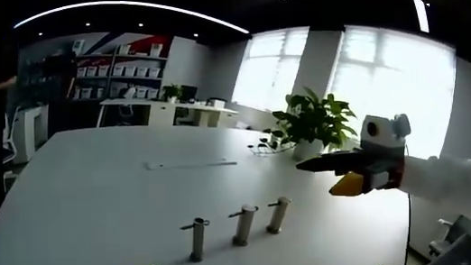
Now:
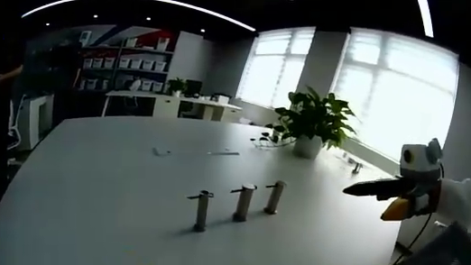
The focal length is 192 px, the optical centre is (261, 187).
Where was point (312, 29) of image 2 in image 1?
[306, 29]
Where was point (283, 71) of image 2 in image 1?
[278, 73]
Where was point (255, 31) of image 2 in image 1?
[249, 33]
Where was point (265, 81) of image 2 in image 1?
[261, 84]
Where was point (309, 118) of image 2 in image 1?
[309, 121]
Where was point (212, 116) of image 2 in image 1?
[208, 122]
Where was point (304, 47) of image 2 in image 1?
[298, 47]
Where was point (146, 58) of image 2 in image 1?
[140, 64]
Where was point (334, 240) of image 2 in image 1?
[342, 257]
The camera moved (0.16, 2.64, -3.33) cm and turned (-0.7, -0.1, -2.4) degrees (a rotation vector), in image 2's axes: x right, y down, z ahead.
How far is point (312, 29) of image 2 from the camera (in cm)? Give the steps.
In image 1: (306, 29)
Lens distortion: too large to triangulate
Depth ~ 254.7 cm
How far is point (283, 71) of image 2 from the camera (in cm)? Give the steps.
In image 1: (278, 73)
Lens distortion: too large to triangulate
Depth ~ 317.1 cm
